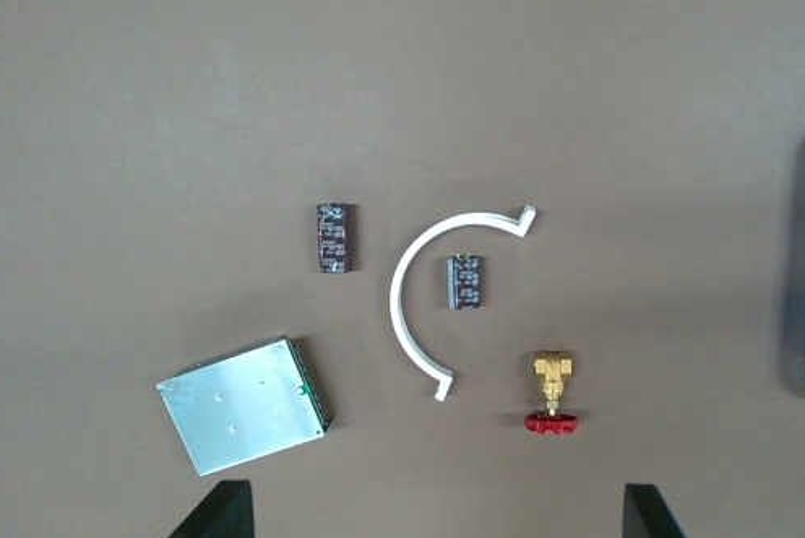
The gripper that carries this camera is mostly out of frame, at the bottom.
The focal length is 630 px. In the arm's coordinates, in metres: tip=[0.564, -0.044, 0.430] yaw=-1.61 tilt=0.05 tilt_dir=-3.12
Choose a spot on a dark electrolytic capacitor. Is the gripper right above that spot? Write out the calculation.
Dark electrolytic capacitor: pixel (463, 269)
Where the gripper would land: (464, 284)
Error right in the picture ≈ -0.002 m
Error up in the picture ≈ 0.015 m
Picture right, in the arm's axes = (cos(yaw), sin(yaw)) = (cos(-1.61), sin(-1.61)) = (-0.039, -0.999)
Picture up, in the arm's axes = (-sin(yaw), cos(yaw)) = (0.999, -0.039)
Move = error right × picture right + error up × picture up = -0.002 × (-0.039, -0.999) + 0.015 × (0.999, -0.039) = (0.015, 0.001) m
New position = tip + move = (0.564, -0.044) + (0.015, 0.001) = (0.579, -0.043) m
Distance to move = √(0.015² + 0.001²) = 0.015 m
Lined up (within 0.02 m)? 0.015 < 0.02, so yes
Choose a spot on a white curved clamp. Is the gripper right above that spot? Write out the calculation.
White curved clamp: pixel (502, 223)
Where the gripper would land: (464, 284)
Error right in the picture ≈ 0.034 m
Error up in the picture ≈ 0.054 m
Picture right, in the arm's axes = (cos(yaw), sin(yaw)) = (cos(-1.61), sin(-1.61)) = (-0.039, -0.999)
Picture up, in the arm's axes = (-sin(yaw), cos(yaw)) = (0.999, -0.039)
Move = error right × picture right + error up × picture up = 0.034 × (-0.039, -0.999) + 0.054 × (0.999, -0.039) = (0.053, -0.036) m
New position = tip + move = (0.564, -0.044) + (0.053, -0.036) = (0.617, -0.080) m
Distance to move = √(0.053² + (-0.036)²) = 0.064 m
Lined up (within 0.02 m)? 0.064 ≥ 0.02, so no
